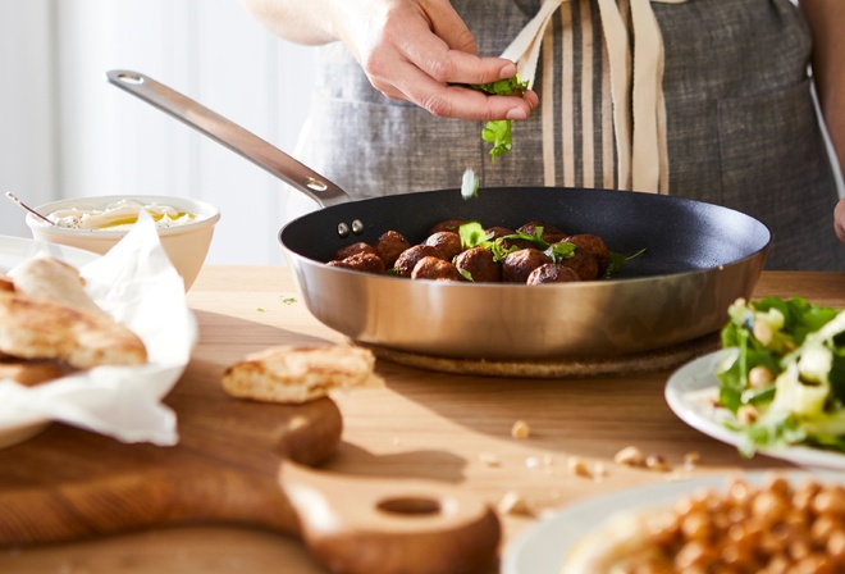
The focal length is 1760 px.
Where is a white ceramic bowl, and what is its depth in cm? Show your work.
Pixel: (172, 238)
Edge pixels: (28, 218), (210, 236)
Span in pixels = √((210 - 28)² + (236 - 218)²) = 183 px
Physical span ≈ 11.5 cm
Depth = focal length × physical span / span in pixels = 1760 × 11.5 / 183 = 110.6 cm
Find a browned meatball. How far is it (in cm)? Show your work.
Pixel: (361, 263)
Edge pixels: (329, 262), (383, 264)
Span in pixels = √((383 - 329)² + (264 - 262)²) = 54 px
Physical span ≈ 3.2 cm
Depth = focal length × physical span / span in pixels = 1760 × 3.2 / 54 = 104.3 cm
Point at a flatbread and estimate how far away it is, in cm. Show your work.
Pixel: (300, 373)
Edge pixels: (223, 381), (374, 364)
Span in pixels = √((374 - 223)² + (381 - 364)²) = 152 px
Physical span ≈ 7.6 cm
Depth = focal length × physical span / span in pixels = 1760 × 7.6 / 152 = 88.0 cm
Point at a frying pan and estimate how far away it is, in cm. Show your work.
Pixel: (506, 317)
Edge pixels: (112, 81), (747, 296)
Span in pixels = √((747 - 112)² + (296 - 81)²) = 670 px
Physical span ≈ 37.3 cm
Depth = focal length × physical span / span in pixels = 1760 × 37.3 / 670 = 98.0 cm
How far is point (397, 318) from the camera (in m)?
0.95
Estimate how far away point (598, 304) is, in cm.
93.0
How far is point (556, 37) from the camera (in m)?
1.38
